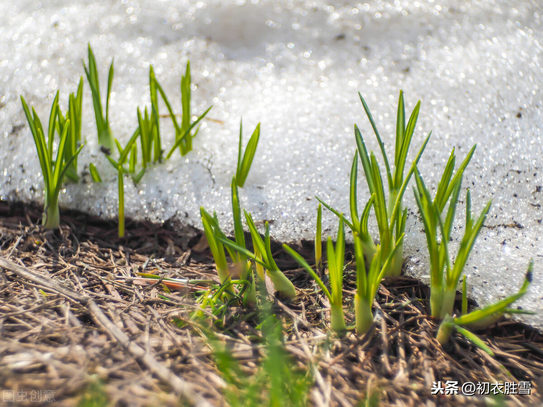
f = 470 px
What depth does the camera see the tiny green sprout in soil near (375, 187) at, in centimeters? approx. 26.1 cm
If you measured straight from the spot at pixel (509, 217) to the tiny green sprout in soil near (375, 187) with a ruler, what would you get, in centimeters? approx. 10.1 cm
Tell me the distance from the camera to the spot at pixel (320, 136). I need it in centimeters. approx. 35.1 cm
